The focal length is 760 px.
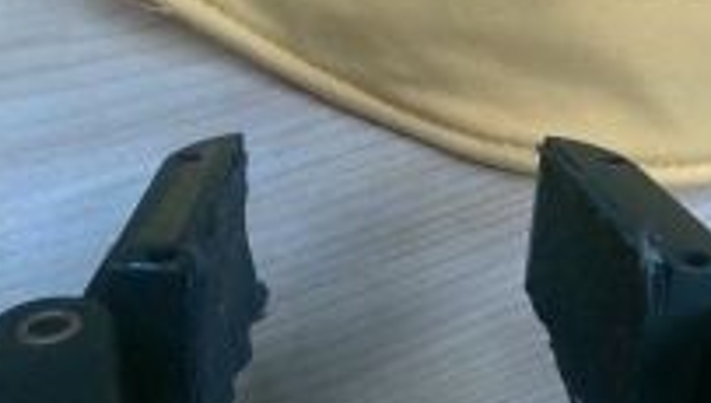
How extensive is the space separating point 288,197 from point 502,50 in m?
0.045

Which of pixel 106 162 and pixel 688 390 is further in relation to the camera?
pixel 106 162

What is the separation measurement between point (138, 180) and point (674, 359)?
92 millimetres

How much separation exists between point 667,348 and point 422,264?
0.198 ft

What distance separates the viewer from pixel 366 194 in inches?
5.36

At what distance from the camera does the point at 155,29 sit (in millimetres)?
143

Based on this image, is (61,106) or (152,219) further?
(61,106)

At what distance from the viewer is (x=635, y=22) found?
0.126m

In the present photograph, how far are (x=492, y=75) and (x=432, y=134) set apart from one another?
15 millimetres

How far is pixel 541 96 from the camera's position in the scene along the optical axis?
13.3 centimetres

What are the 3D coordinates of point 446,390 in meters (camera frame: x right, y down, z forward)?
(0.015, 0.031, 0.126)

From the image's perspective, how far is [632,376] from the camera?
7.8cm

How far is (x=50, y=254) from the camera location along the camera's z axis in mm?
127

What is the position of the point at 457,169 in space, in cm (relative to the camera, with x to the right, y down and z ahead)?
(1.8, -0.6, 13.9)

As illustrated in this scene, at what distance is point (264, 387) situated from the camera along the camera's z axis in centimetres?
12.3

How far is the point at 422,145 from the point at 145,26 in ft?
0.189

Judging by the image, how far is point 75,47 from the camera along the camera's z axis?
140 mm

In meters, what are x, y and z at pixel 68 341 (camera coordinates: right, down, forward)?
(-0.026, 0.013, 0.068)

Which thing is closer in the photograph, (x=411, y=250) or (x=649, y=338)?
(x=649, y=338)

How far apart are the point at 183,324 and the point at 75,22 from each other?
0.295 ft

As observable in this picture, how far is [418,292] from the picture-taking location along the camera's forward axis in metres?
0.131
